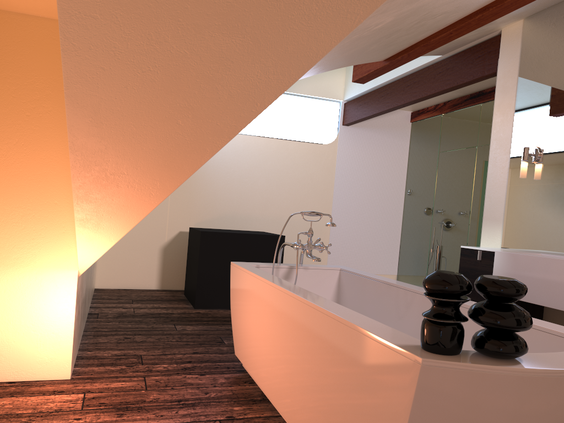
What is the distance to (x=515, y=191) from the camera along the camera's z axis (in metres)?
3.47

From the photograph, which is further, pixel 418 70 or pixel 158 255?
pixel 158 255

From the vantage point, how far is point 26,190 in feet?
8.30

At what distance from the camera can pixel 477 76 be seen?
4.00 m

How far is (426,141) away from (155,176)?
5129 millimetres

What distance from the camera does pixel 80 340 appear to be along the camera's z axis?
11.2ft

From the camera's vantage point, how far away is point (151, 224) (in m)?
5.66

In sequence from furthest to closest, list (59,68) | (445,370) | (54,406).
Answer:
(59,68)
(54,406)
(445,370)

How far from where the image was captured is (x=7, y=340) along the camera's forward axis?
101 inches

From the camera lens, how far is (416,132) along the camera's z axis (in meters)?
6.56

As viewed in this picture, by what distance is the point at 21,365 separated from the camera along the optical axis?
2.59 m

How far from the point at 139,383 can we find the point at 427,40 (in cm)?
256

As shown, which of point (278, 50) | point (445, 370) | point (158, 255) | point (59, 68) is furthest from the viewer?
point (158, 255)

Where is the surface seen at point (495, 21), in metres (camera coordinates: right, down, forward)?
(1.43, -1.40, 3.27)

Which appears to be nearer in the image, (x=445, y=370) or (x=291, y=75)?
(x=445, y=370)

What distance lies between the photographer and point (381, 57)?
10.3ft

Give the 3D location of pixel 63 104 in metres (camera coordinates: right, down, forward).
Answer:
(-1.15, -0.66, 2.57)

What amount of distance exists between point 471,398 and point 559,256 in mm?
2133

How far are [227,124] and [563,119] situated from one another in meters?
2.52

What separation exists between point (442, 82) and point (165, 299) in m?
3.47

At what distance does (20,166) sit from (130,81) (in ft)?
4.63

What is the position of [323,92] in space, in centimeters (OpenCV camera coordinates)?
(53, -179, 629)

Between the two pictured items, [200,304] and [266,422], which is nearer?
[266,422]
